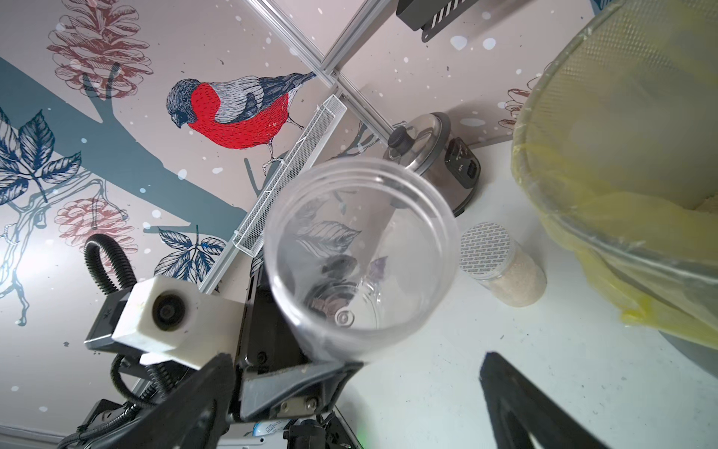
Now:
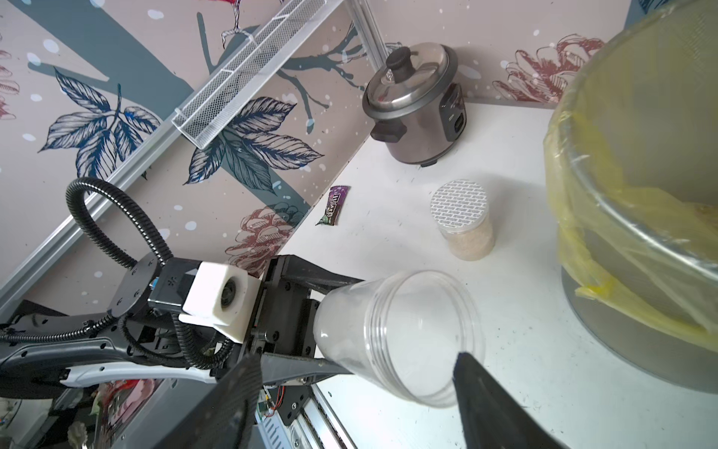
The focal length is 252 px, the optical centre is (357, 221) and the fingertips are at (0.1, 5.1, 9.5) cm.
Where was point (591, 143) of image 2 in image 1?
[550, 168]
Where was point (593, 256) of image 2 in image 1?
[619, 277]
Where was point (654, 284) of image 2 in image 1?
[660, 296]
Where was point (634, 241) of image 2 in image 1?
[604, 253]
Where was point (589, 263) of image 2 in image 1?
[619, 285]
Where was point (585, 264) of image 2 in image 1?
[615, 287]
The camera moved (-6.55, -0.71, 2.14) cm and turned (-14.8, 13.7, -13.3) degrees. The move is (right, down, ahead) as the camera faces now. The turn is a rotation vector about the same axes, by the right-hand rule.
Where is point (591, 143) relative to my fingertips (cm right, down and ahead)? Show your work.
In image 1: (550, 168)
Lens distortion: small
With the camera's turn undone = (550, 168) rotated by (14.8, -13.7, 13.3) degrees = (490, 146)
Disparity in x = 490 - 591 = -101 px
Pixels from centre = 490 - 357 = 133 px
Depth = (focal length · move right - pixels from centre · move ahead) / disparity = (252 · (-6.55) - 133 · 2.14) / (-101) = (-1650.6 - 284.62) / (-101) = -1935.22 / (-101) = 19.2 cm
Right of the camera ≈ 17.9 cm
Down from the camera ≈ -5.5 cm
From the fingertips = (right, down, depth) - fingertips = (17.9, -5.5, 19.2) - (0.1, 5.1, 9.5) = (17.8, -10.6, 9.7) cm
Between the fingers? no
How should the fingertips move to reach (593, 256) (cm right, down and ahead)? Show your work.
In image 1: (619, 277)
Lens distortion: small
With the camera's turn undone = (619, 277) rotated by (14.8, -13.7, 13.3) degrees = (502, 248)
Disparity in x = 502 - 593 = -91 px
Pixels from centre = 502 - 357 = 145 px
Depth = (focal length · move right - pixels from centre · move ahead) / disparity = (252 · (-6.55) - 145 · 2.14) / (-91) = (-1650.6 - 310.3) / (-91) = -1960.9 / (-91) = 21.5 cm
Right of the camera ≈ 20.3 cm
Down from the camera ≈ 2.8 cm
From the fingertips = (right, down, depth) - fingertips = (20.3, 2.8, 21.5) - (0.1, 5.1, 9.5) = (20.2, -2.3, 12.0) cm
Between the fingers? no
